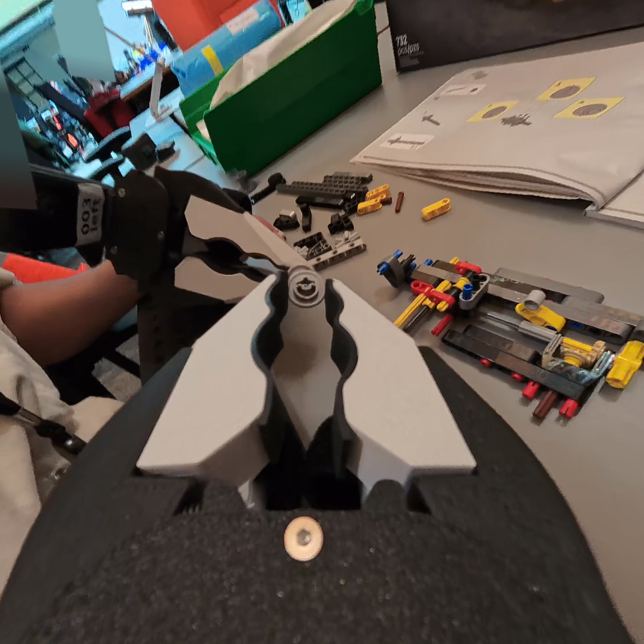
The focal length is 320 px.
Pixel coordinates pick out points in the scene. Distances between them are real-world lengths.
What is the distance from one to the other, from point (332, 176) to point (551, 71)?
23.5cm

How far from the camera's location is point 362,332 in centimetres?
10.1

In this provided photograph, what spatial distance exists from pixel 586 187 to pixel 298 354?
8.61 inches

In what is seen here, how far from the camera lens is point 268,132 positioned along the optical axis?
1.488ft

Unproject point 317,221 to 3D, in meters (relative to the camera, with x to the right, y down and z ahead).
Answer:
(-0.007, -0.108, 0.342)

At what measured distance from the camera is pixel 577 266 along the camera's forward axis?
20.0cm

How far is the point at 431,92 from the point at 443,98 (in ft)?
0.122

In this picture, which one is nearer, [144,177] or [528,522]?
[528,522]

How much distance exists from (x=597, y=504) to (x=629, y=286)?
0.118 metres

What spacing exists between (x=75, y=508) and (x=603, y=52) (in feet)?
1.566

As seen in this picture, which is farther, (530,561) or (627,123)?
(627,123)

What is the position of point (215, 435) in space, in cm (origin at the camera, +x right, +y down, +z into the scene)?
(-2.3, 2.5, 6.9)

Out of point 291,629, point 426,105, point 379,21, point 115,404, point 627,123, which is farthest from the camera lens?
point 379,21

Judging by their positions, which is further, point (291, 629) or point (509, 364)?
point (509, 364)

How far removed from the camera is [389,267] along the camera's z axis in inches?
8.87

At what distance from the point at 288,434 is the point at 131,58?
4447 millimetres

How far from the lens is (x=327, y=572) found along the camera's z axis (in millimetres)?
47

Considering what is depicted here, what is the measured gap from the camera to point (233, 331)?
0.327ft

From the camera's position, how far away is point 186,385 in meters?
0.081

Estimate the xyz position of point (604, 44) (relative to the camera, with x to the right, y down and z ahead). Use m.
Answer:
(0.280, -0.277, 0.329)

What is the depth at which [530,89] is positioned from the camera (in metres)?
0.326

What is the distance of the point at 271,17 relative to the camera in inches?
38.71

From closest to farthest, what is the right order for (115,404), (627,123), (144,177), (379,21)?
1. (144,177)
2. (627,123)
3. (115,404)
4. (379,21)
